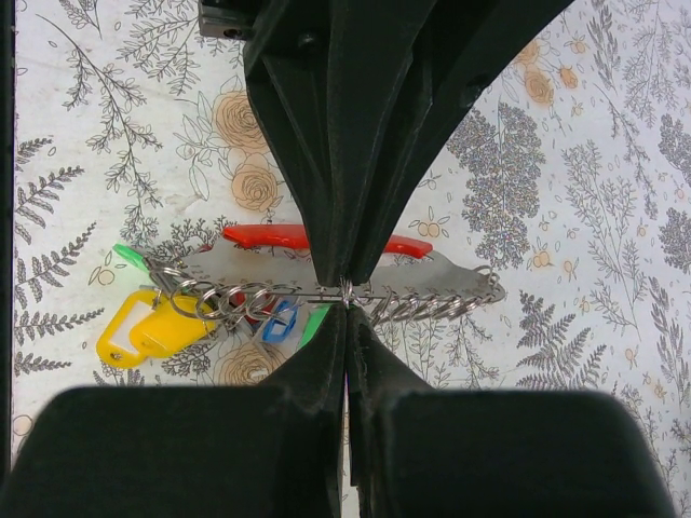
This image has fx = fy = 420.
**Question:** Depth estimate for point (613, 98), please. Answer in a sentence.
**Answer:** That's 14.5 inches.

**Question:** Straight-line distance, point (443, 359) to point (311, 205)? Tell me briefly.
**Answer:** roughly 6.3 inches

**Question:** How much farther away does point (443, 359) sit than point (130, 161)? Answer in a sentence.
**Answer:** Point (443, 359) is 1.9 inches farther back.

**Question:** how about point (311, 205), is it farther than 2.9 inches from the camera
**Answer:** yes

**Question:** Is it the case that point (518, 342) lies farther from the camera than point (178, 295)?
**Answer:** yes

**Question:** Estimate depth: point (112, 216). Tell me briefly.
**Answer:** 8.3 inches or so.

